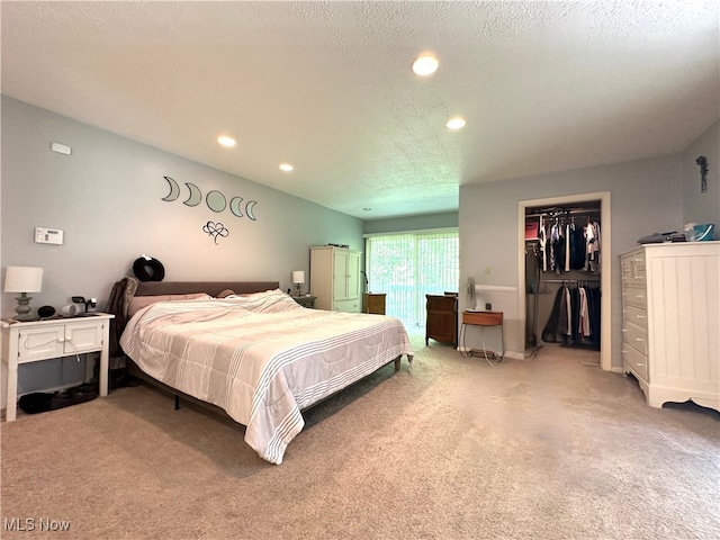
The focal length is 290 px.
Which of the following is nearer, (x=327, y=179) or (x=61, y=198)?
(x=61, y=198)

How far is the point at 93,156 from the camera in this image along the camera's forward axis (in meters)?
2.88

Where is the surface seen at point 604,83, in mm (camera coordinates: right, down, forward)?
(1773, -1349, 2092)

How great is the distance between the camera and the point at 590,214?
15.1 ft

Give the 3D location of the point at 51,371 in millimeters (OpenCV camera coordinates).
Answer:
(-2816, 928, 2633)

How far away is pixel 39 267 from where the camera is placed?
2578mm

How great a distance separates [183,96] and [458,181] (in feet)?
11.5

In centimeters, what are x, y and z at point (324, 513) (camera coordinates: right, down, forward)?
(-17, 114, 135)

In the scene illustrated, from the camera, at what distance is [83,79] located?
2.18 m

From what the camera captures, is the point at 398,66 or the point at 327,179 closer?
the point at 398,66

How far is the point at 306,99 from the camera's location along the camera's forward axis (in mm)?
2340

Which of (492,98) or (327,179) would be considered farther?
(327,179)

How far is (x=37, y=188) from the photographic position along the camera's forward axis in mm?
2561

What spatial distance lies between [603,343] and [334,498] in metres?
3.81

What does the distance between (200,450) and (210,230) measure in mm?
2872

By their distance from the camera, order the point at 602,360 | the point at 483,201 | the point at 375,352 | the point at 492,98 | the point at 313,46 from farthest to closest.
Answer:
the point at 483,201, the point at 602,360, the point at 375,352, the point at 492,98, the point at 313,46

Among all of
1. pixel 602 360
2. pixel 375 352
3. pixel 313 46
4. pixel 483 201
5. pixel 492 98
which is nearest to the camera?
pixel 313 46

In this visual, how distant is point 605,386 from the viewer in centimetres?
297

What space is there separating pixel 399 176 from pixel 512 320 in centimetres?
259

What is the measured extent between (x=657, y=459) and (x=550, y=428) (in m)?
0.55

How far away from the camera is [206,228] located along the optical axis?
388cm

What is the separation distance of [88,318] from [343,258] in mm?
3843

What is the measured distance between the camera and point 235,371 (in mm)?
1873
